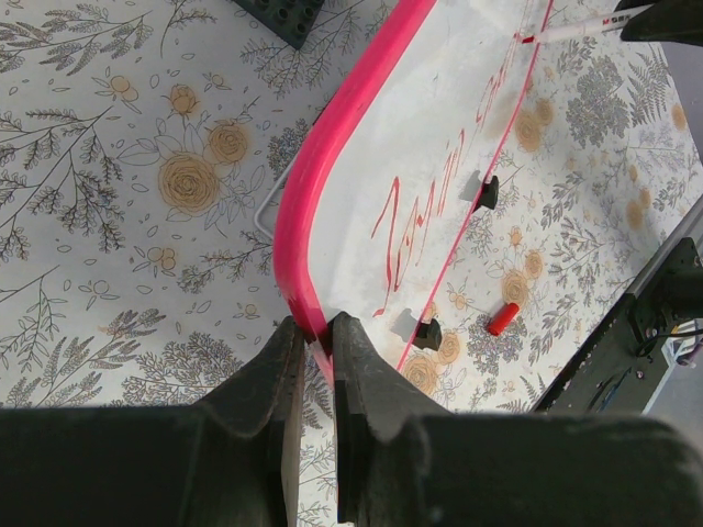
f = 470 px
closest between the spot at (702,96) and the spot at (171,368):
spot at (171,368)
measured depth of the spot at (69,425) (mm):
32
depth reading for the spot at (693,165) (mm):
725
distance camera to the spot at (171,260) (mm):
292
range to the spot at (358,359) (mm):
102
